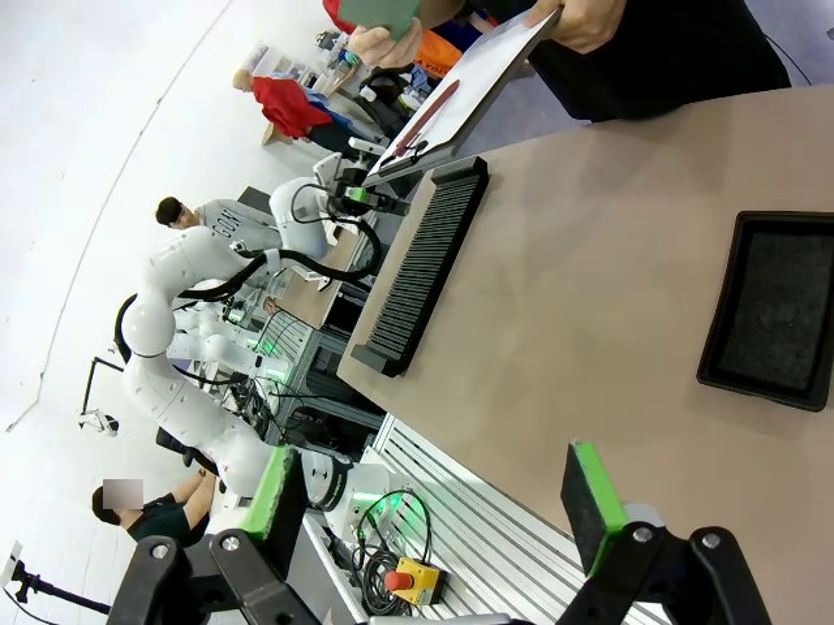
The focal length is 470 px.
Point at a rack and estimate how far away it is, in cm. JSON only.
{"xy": [424, 261], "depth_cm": 97.3}
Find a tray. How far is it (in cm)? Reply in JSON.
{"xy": [776, 311], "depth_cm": 35.5}
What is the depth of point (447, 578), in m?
0.779
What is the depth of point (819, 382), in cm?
29.5
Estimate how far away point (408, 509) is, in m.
0.958
